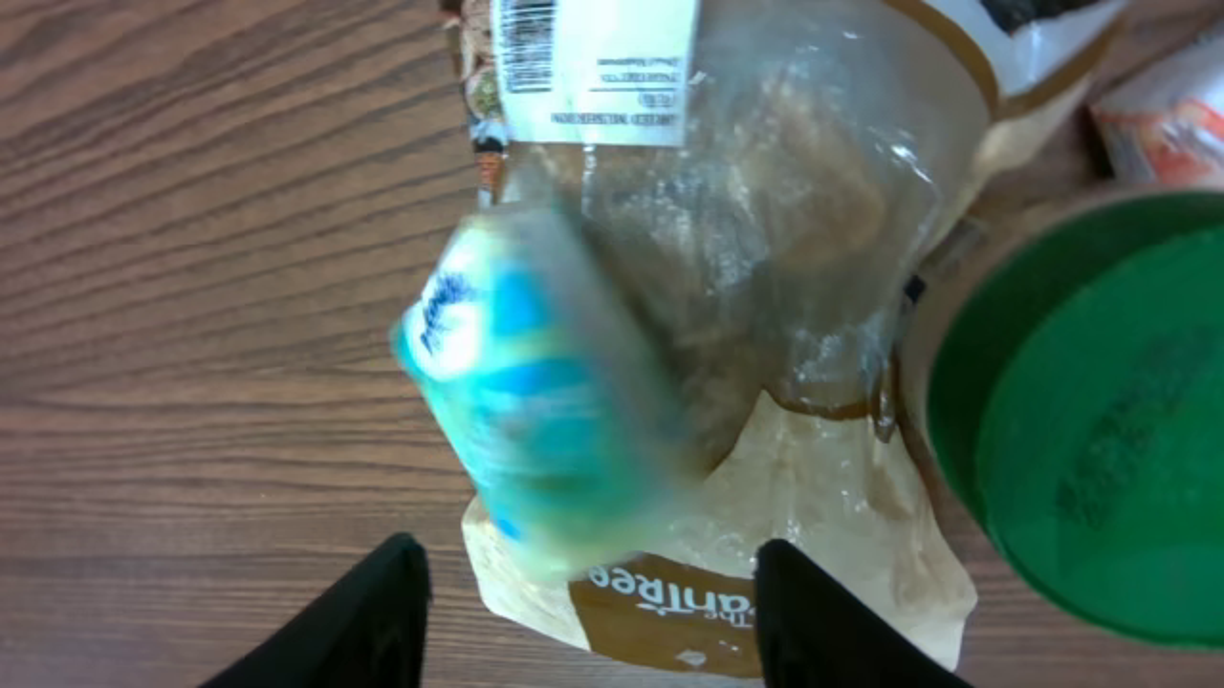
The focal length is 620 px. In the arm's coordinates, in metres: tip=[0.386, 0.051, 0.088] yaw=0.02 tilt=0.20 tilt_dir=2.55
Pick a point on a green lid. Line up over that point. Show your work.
Green lid: at (1081, 354)
Spot straight below the gripper: (635, 455)
Gap right in the image ≈ 0.065 m
Gap up in the image ≈ 0.034 m
Image right, in the arm's axes = (cos(yaw), sin(yaw)) = (cos(0.02), sin(0.02)) = (1.000, 0.020)
Image up, in the arm's axes = (-sin(yaw), cos(yaw)) = (-0.020, 1.000)
Move = gap right · image right + gap up · image up = 0.065 · (1.000, 0.020) + 0.034 · (-0.020, 1.000) = (0.064, 0.035) m
Goal = tip + move = (0.386, 0.051) + (0.064, 0.035) = (0.450, 0.086) m
Distance to move = √(0.064² + 0.035²) = 0.073 m
Lined up to begin with (within 0.02 m)? 0.073 ≥ 0.02, so no
